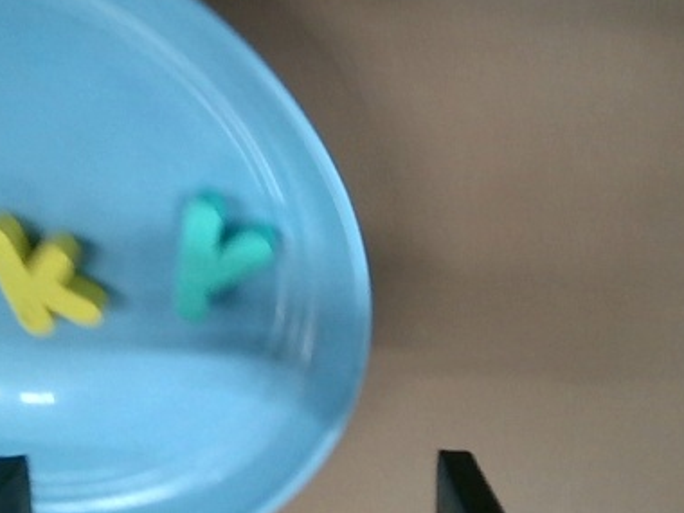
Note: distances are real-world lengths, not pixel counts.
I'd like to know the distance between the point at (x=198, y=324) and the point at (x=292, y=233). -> About 0.039 m apart.
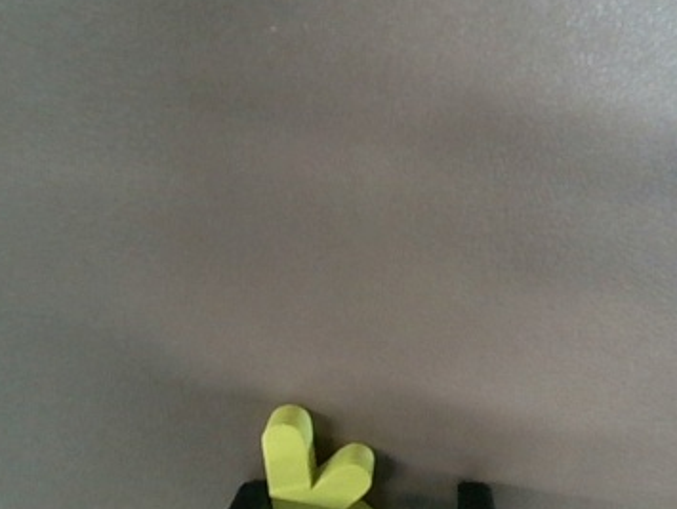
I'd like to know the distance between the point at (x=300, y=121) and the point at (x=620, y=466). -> About 0.094 m apart.
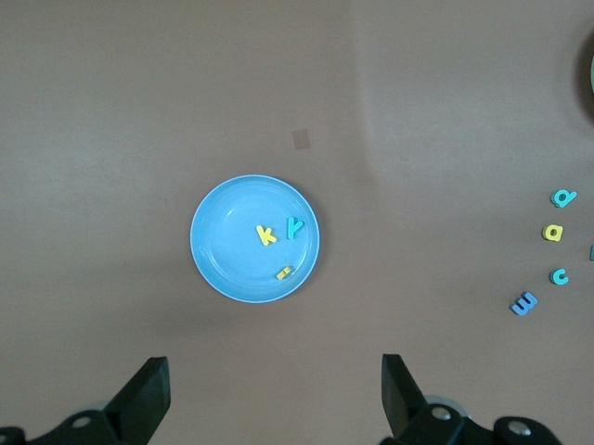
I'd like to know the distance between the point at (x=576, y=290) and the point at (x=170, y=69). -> About 0.726 m apart.
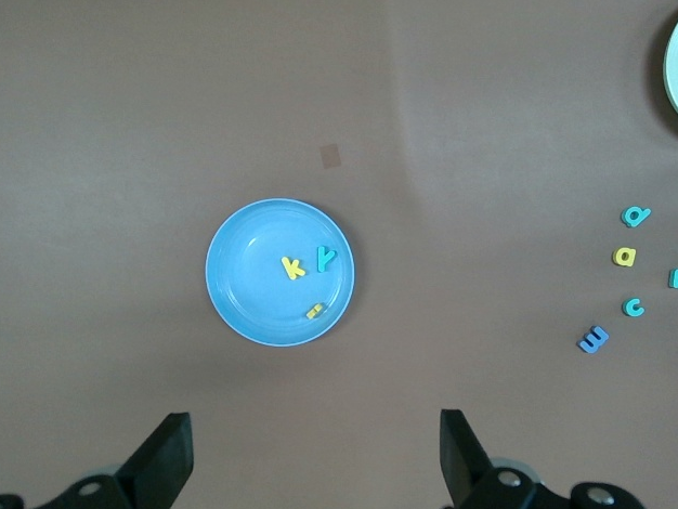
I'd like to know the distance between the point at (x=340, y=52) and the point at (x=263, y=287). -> About 0.328 m apart.
